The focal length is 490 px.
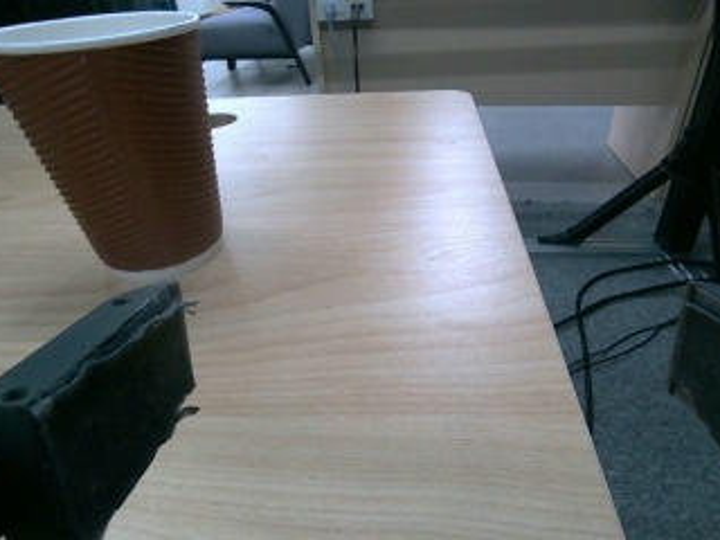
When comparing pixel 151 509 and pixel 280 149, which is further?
pixel 280 149

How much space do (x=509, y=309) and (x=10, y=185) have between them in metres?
0.36

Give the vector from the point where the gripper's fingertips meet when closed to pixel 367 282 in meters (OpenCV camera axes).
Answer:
(-0.011, -0.001, 0.121)

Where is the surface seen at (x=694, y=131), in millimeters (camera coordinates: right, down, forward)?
(853, -354, 1192)

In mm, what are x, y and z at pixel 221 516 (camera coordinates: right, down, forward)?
(-39, 70, 141)

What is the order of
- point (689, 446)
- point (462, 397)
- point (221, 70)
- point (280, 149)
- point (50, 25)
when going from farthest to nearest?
point (221, 70) > point (689, 446) > point (280, 149) > point (50, 25) > point (462, 397)

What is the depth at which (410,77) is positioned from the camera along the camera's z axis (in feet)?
5.17

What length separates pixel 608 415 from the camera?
957 mm

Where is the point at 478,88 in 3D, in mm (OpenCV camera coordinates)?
(385, -589, 1566)

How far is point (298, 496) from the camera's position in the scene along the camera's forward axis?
0.14 m

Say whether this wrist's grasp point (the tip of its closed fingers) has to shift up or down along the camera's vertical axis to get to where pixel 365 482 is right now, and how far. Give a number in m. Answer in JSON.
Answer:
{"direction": "down", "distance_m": 0.057}

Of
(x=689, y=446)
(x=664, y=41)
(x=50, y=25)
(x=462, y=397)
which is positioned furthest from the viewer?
(x=664, y=41)

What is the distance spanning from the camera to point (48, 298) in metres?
0.24

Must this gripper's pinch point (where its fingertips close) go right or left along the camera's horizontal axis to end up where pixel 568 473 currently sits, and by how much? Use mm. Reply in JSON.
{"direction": "right", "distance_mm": 47}

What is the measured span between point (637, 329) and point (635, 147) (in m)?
1.02

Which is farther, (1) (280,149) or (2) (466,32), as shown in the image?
(2) (466,32)

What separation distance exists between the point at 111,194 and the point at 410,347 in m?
0.14

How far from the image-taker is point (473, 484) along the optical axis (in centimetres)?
14.2

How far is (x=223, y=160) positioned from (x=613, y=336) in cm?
106.5

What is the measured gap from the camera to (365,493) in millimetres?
143

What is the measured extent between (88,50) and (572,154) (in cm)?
217.8

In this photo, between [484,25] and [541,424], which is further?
[484,25]

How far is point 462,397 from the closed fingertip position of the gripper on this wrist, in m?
0.07

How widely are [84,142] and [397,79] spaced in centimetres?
151.8

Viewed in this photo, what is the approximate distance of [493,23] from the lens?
145.7 centimetres

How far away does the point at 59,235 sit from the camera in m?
0.29

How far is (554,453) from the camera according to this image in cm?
14.9
